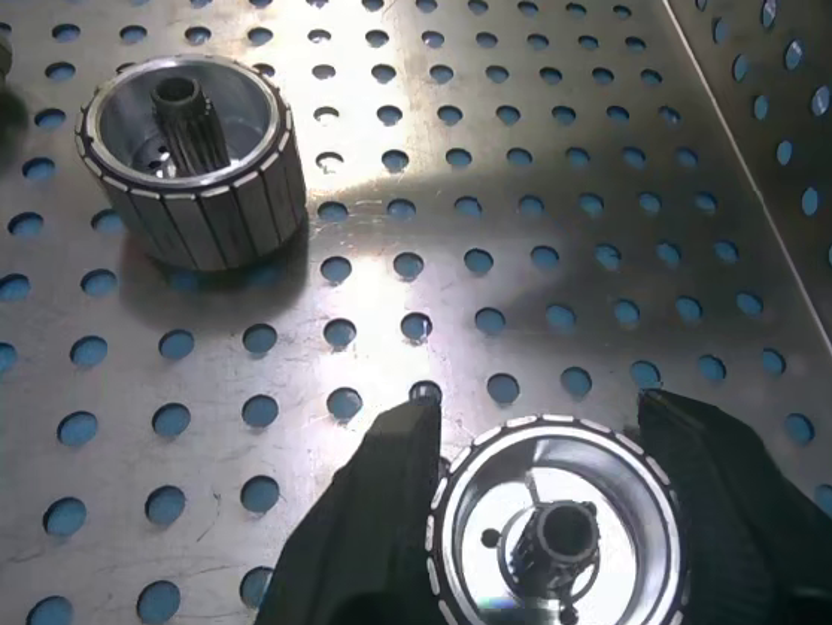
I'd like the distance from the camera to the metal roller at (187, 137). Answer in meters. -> 0.102 meters.
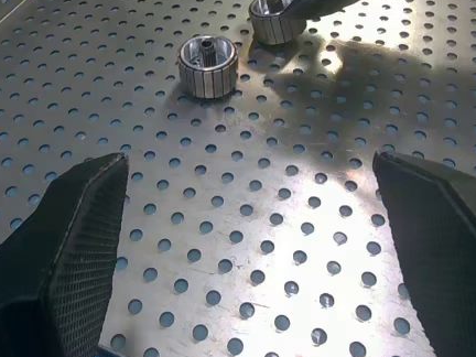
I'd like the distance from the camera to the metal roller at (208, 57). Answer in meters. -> 0.249 meters.
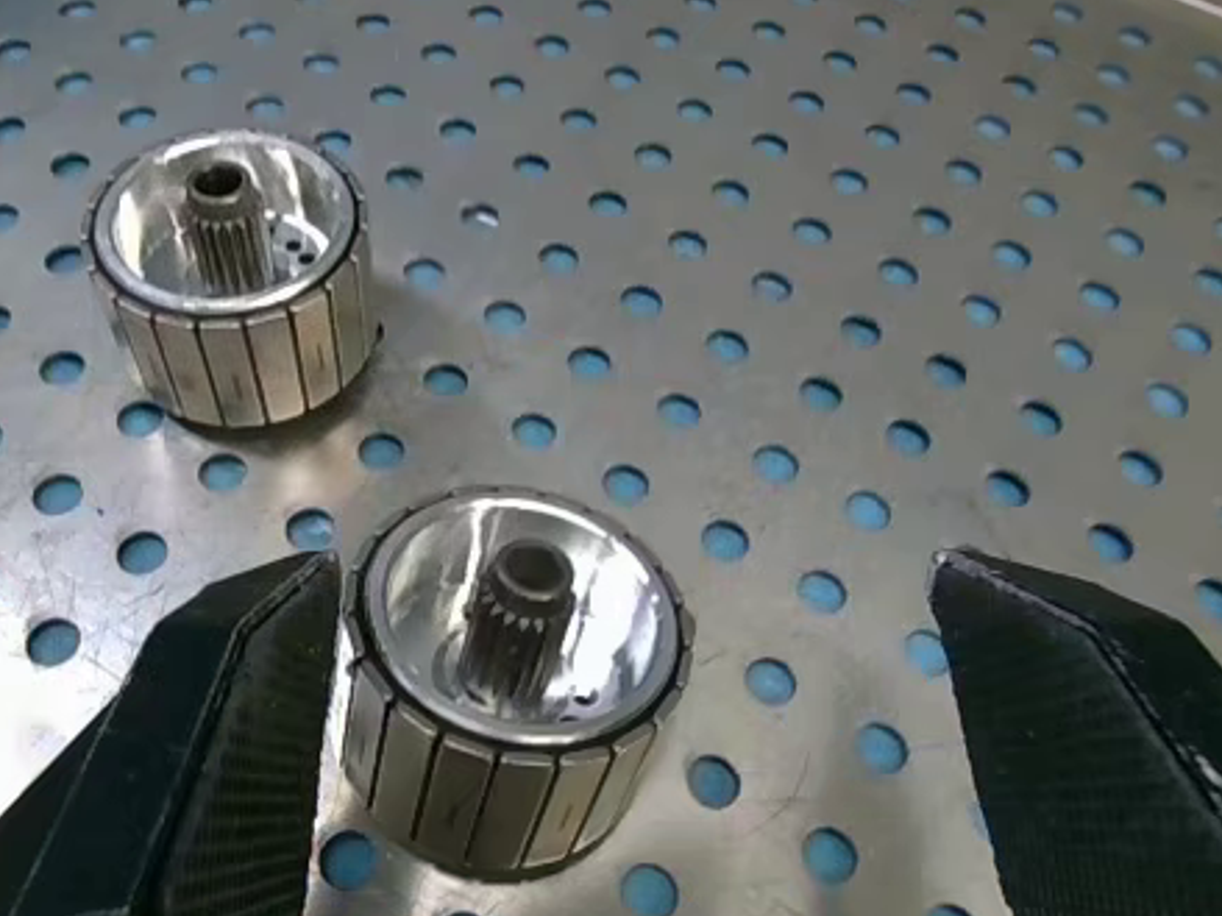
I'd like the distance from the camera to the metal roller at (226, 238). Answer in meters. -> 0.139 meters.
